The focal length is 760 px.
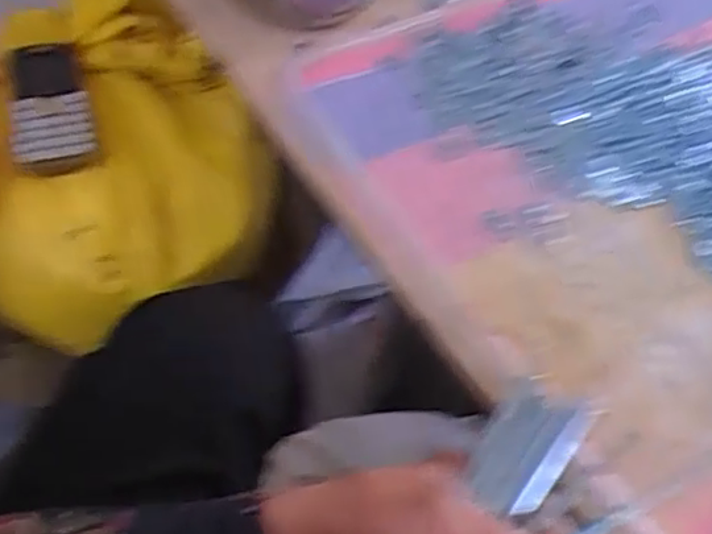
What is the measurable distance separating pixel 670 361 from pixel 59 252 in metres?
0.436

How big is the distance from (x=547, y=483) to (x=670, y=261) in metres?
0.216

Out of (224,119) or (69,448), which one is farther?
(224,119)

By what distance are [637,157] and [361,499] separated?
338mm

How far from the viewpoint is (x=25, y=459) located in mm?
475

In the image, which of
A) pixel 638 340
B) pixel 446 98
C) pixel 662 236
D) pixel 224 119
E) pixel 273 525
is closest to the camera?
pixel 273 525

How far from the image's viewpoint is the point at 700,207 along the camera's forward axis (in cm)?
53.5

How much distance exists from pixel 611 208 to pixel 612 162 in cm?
3.8

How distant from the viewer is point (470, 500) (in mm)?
376

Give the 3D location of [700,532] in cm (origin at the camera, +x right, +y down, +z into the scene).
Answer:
(18.3, 14.0, 40.7)

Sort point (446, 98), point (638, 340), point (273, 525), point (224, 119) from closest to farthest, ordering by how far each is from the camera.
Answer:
point (273, 525)
point (638, 340)
point (446, 98)
point (224, 119)

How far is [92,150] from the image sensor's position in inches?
23.22

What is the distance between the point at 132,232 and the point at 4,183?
0.099 m

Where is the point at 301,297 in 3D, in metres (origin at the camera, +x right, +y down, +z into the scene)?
(-0.048, 0.026, 0.680)

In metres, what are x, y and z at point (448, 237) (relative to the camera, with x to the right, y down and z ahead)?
(0.062, -0.019, 0.504)

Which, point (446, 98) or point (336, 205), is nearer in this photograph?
point (336, 205)

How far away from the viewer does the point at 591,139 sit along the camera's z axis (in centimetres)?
55.8

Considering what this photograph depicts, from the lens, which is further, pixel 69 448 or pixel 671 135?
pixel 671 135

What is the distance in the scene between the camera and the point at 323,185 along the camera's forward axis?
0.530m

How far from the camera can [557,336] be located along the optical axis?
466 millimetres

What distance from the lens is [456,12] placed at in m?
0.637

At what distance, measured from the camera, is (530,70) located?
1.980 feet

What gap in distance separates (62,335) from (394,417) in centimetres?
26.9
